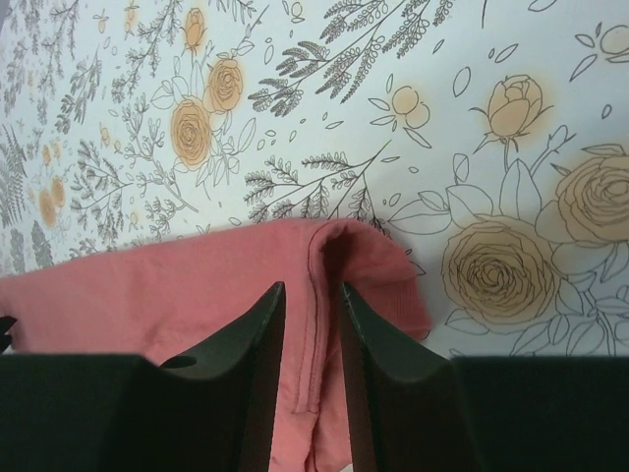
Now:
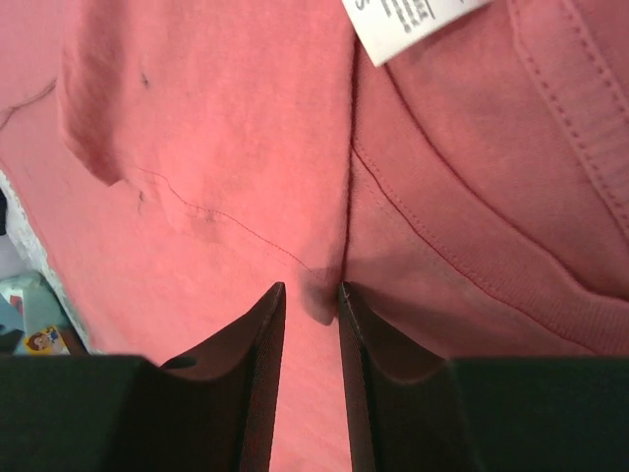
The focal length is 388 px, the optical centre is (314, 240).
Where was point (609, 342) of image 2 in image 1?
out of view
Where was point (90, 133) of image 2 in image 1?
hidden
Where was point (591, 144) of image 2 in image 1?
out of view
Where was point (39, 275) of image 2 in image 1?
hidden
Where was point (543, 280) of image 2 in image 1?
out of view
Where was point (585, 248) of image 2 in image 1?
out of view
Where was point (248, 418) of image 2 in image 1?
on the gripper
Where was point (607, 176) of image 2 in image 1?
out of view
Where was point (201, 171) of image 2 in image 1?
hidden
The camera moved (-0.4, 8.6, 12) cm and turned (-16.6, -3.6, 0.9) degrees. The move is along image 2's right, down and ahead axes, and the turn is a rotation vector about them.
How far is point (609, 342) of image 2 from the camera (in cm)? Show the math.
Match in image 1: out of view, so can't triangulate
Depth by eye ≈ 9.6 cm
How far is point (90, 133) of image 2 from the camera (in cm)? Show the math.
Match in image 1: hidden, so can't triangulate
Depth by eye ≈ 21.4 cm
